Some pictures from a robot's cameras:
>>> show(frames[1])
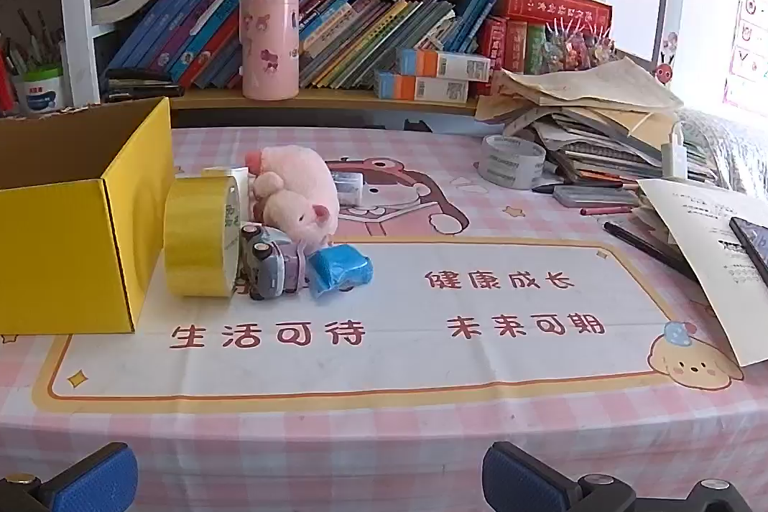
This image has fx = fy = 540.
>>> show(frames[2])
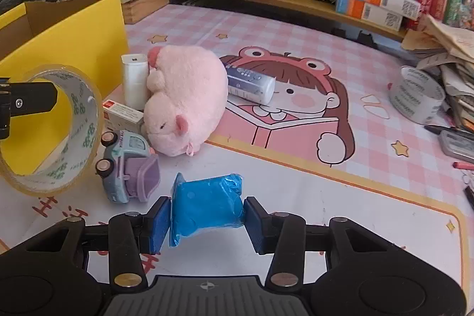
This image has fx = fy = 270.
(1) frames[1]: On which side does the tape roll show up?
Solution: left
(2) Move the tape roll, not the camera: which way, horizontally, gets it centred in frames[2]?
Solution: left
